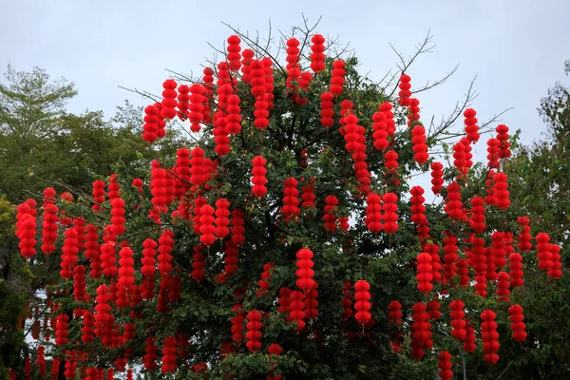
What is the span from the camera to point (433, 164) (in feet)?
43.0

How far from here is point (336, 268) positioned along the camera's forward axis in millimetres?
11664

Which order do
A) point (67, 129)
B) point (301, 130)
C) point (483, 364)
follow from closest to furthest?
point (301, 130) → point (483, 364) → point (67, 129)

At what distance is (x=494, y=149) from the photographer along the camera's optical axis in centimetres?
1308

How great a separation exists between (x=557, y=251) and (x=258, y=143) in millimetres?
5985

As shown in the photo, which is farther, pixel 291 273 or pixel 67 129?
pixel 67 129

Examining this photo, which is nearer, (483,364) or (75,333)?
(75,333)

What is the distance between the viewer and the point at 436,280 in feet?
39.3

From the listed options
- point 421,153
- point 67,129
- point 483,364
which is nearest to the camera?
point 421,153

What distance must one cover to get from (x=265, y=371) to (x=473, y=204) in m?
4.93

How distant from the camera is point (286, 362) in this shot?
11070 millimetres

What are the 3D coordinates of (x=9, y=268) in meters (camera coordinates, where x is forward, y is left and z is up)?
(23.64, 9.97, -2.83)

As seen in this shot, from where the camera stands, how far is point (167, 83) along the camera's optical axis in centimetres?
1208

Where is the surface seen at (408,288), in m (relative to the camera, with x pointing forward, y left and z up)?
(12.95, -2.44, -1.95)

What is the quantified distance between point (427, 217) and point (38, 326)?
696 inches

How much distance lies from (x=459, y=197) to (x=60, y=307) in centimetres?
956

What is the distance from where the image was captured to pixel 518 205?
1328cm

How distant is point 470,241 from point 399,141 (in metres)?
2.49

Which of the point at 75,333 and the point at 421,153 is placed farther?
the point at 75,333

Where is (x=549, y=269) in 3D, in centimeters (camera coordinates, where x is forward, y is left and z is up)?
(1250, -506, -152)

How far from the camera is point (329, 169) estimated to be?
1267cm

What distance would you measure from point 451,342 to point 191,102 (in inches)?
431

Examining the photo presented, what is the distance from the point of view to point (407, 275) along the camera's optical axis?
505 inches
